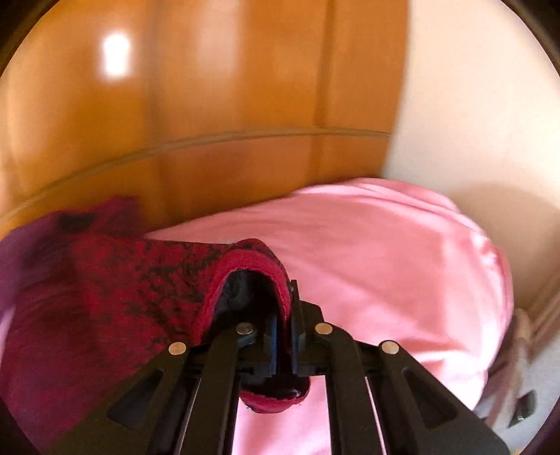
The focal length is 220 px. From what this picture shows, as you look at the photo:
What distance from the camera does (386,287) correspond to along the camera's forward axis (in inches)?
10.83

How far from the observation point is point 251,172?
45.9 cm

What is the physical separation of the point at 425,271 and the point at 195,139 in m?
0.47

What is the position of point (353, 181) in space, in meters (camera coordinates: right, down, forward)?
(0.201, -0.139, 0.540)

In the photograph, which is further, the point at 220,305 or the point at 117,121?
the point at 117,121

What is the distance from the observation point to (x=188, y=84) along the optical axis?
0.28 m

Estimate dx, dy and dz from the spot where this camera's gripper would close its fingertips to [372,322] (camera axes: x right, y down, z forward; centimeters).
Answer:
(11.7, 7.5, 10.5)

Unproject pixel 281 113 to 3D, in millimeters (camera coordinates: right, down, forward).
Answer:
(7, -248, 399)

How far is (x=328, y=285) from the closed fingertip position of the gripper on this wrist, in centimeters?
16.7

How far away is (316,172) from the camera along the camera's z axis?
54.7 centimetres

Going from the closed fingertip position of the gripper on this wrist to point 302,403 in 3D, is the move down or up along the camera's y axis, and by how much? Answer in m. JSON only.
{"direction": "down", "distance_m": 0.127}

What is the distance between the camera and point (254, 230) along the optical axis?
38.7 centimetres

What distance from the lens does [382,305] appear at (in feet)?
0.83

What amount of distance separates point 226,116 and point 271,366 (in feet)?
1.33

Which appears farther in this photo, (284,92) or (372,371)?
(284,92)

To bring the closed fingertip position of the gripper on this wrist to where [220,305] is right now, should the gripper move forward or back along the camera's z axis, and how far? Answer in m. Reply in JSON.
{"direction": "back", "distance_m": 0.039}

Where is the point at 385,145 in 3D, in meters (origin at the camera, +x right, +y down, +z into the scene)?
(0.353, -0.290, 0.604)

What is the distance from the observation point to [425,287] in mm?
266

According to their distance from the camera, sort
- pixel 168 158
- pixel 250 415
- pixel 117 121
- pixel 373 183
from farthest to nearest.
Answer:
pixel 373 183 → pixel 168 158 → pixel 117 121 → pixel 250 415

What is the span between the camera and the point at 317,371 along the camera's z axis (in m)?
0.07

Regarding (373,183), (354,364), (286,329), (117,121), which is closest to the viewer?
(354,364)

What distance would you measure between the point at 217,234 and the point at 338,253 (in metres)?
0.21

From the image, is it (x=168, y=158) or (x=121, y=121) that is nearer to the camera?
(x=121, y=121)

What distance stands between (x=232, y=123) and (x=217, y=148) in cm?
5.7

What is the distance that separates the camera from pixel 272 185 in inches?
19.96

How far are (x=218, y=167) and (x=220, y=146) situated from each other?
0.147 feet

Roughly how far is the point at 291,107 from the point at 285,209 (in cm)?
22.0
